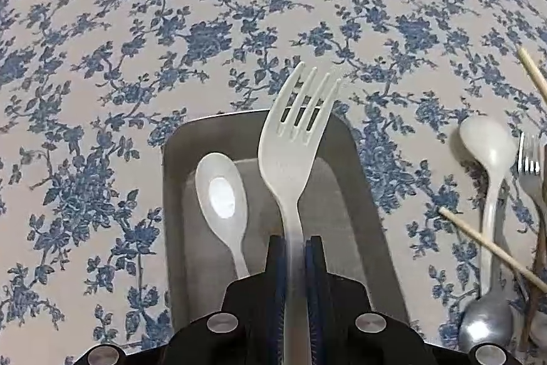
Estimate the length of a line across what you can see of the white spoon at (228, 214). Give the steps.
Real size ≈ 2.9 cm
Edges: (205, 220), (247, 210)
Apparent size = √((247 - 205)² + (220 - 210)²) = 43 px
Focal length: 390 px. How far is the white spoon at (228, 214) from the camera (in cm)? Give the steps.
Distance = focal length · real size / apparent size = 390 · 2.9 / 43 = 26.3 cm
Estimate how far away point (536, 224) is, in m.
0.280
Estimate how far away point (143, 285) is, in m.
0.233
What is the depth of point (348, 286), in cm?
9.6
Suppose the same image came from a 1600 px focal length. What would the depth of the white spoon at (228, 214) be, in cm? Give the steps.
Distance = focal length · real size / apparent size = 1600 · 2.9 / 43 = 107.9 cm
